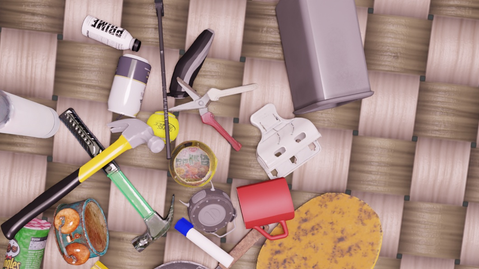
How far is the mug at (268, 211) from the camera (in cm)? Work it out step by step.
Edge pixels: (261, 181), (274, 240)
Real size parallel to the image plane ≈ 11.8 cm
Size in pixels = sqrt((274 - 261)^2 + (240 - 181)^2) = 60 px
Focal length ≈ 410 px
Depth = focal length * real size / size in pixels = 410 * 11.8 / 60 = 80.6 cm
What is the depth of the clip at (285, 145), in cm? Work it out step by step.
Edge pixels: (261, 107), (300, 166)
Real size parallel to the image plane ≈ 14.0 cm
Size in pixels = sqrt((300 - 261)^2 + (166 - 107)^2) = 71 px
Depth = focal length * real size / size in pixels = 410 * 14.0 / 71 = 80.8 cm
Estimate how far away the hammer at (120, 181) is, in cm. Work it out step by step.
Edge pixels: (70, 108), (148, 245)
Real size parallel to the image plane ≈ 32.3 cm
Size in pixels = sqrt((148 - 70)^2 + (245 - 108)^2) = 158 px
Depth = focal length * real size / size in pixels = 410 * 32.3 / 158 = 83.8 cm
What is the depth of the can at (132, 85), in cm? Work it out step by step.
Edge pixels: (137, 55), (121, 114)
Real size parallel to the image plane ≈ 12.0 cm
Size in pixels = sqrt((137 - 121)^2 + (114 - 55)^2) = 61 px
Depth = focal length * real size / size in pixels = 410 * 12.0 / 61 = 80.7 cm
